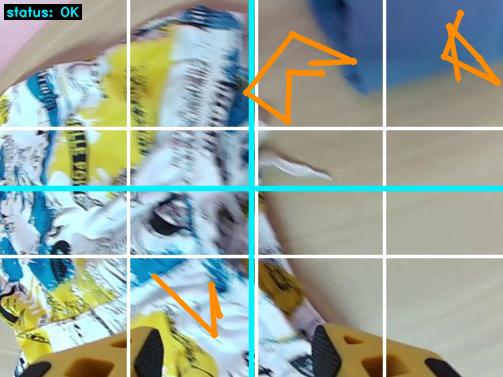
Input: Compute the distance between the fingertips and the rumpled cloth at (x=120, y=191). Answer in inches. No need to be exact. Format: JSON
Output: {"answer_in": 8}
